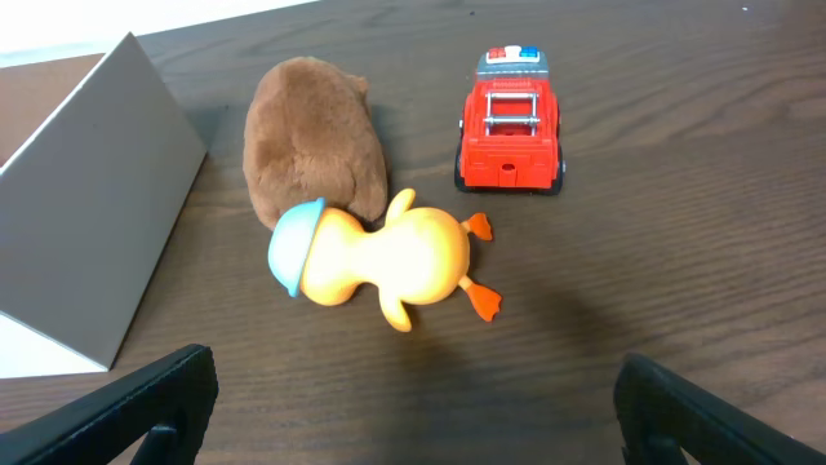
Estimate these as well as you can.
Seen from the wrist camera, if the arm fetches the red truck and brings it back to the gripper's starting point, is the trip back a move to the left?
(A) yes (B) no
A
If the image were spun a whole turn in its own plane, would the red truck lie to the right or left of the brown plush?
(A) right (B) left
A
